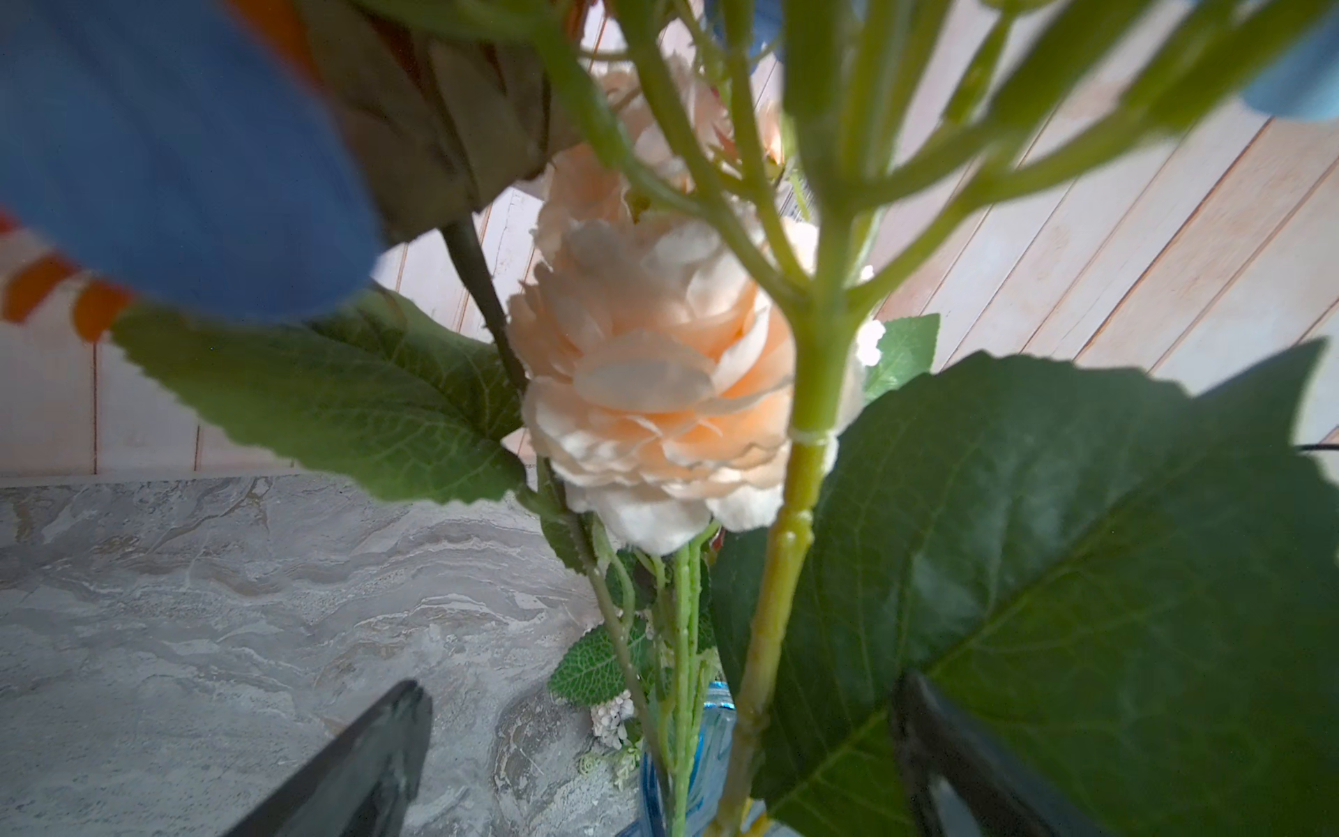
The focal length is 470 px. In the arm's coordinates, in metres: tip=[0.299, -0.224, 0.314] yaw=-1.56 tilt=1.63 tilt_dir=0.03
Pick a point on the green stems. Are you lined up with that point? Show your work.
Green stems: pixel (785, 549)
Where the gripper would land, going straight down: (652, 702)
Error right in the image ≈ 0.007 m
Error up in the image ≈ 0.001 m
Image right, in the arm's axes = (cos(yaw), sin(yaw)) = (cos(-1.56), sin(-1.56)) = (0.011, -1.000)
Image up, in the arm's axes = (-sin(yaw), cos(yaw)) = (1.000, 0.011)
Move = error right × image right + error up × image up = 0.007 × (0.011, -1.000) + 0.001 × (1.000, 0.011) = (0.001, -0.007) m
Target = tip + move = (0.299, -0.224) + (0.001, -0.007) = (0.300, -0.231) m
Length of the move = √(0.001² + (-0.007)²) = 0.007 m
Lined up (within 0.02 m)? 0.007 < 0.02, so yes
